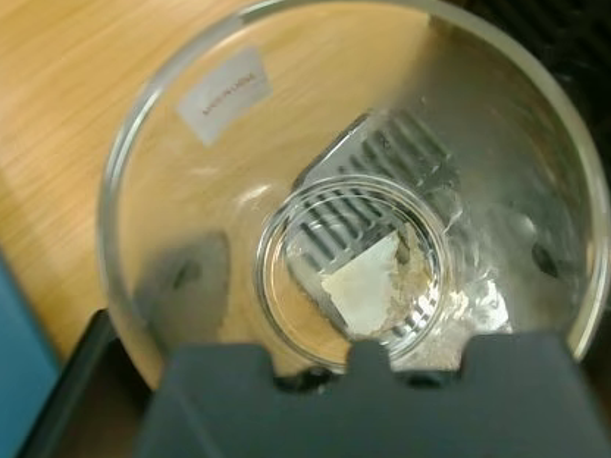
### How far into the scene is the surface at (187, 34), counting from the camera?
1. 355 mm
2. 189 mm
2. 189 mm

### The surface at (3, 385) vs the surface at (607, 369): is the first one nearer the camera?
1. No
2. Yes
1. No

### How far is the surface at (60, 405) from where the picture was taken?
1. 159 mm
2. 77 mm
2. 77 mm

### Compare the surface at (555, 11) with the surface at (254, 311): which one is closer to the camera?
1. the surface at (254, 311)
2. the surface at (555, 11)
2. the surface at (555, 11)

### For this image, determine the depth of the surface at (12, 262).
1. 168 mm
2. 114 mm
1. 168 mm

